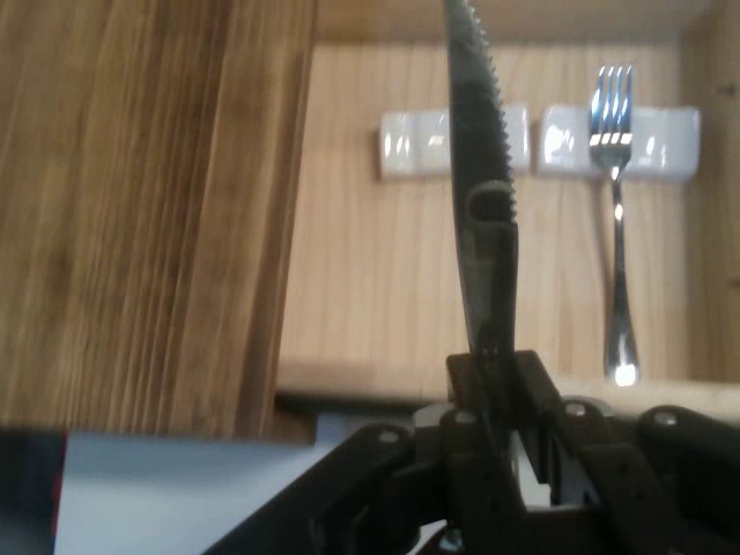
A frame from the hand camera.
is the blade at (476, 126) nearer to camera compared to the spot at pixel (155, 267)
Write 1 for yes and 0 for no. 1
